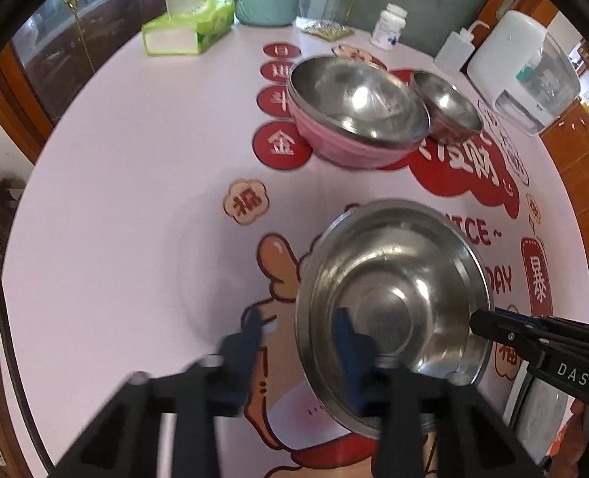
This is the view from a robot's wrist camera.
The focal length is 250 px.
**Question:** Find the depth of the tablecloth seen at (115, 221).
**Answer:** Around 0.165 m

**Question:** checking depth order, the smaller dimpled steel bowl seen at (450, 108) or the steel basin seen at (393, 286) nearer the camera?
**Answer:** The steel basin

**Question:** Not the pixel distance, the real one: how far is the tablecloth seen at (115, 221) from the pink bowl seen at (337, 141)?
**Answer:** Around 0.184 m

**Question:** Find the depth of the pink bowl seen at (337, 141).
**Answer:** Around 0.161 m

**Question:** Could you estimate how far the point at (216, 337) is from the camera?
**Answer:** Around 0.151 m

**Question:** depth from camera for the point at (200, 323)
**Answer:** Around 0.152 m

